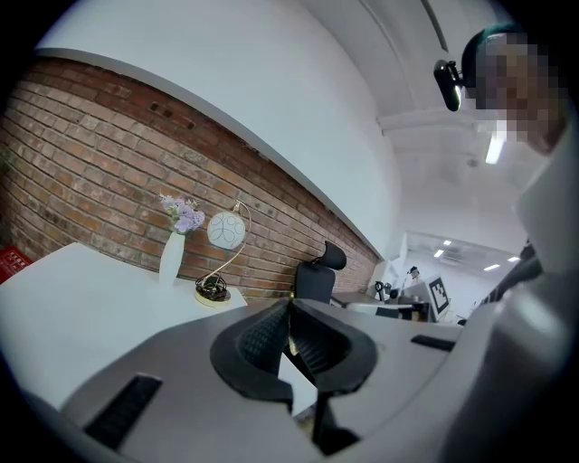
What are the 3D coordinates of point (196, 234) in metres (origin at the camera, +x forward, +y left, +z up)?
(0.527, 0.405, -0.013)

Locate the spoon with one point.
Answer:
[290, 344]

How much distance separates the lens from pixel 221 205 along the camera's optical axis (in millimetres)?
576

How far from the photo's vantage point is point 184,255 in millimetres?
501

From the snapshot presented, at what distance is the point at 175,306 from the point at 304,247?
802mm

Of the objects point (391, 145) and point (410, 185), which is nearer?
point (391, 145)

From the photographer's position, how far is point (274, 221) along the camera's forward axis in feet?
2.53

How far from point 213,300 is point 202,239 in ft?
0.88

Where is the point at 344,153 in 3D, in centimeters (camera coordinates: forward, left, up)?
(85.7, -38.5, 55.9)

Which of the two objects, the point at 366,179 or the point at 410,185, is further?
the point at 410,185

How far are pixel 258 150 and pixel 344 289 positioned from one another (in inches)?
67.56

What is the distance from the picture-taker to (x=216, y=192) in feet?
1.81

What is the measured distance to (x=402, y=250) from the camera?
222.1 cm

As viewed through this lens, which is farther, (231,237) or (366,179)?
(366,179)

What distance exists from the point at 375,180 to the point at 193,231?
1675mm

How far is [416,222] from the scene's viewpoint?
2.11 metres

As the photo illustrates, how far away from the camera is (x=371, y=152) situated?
1.17m

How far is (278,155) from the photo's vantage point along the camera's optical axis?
56.9cm
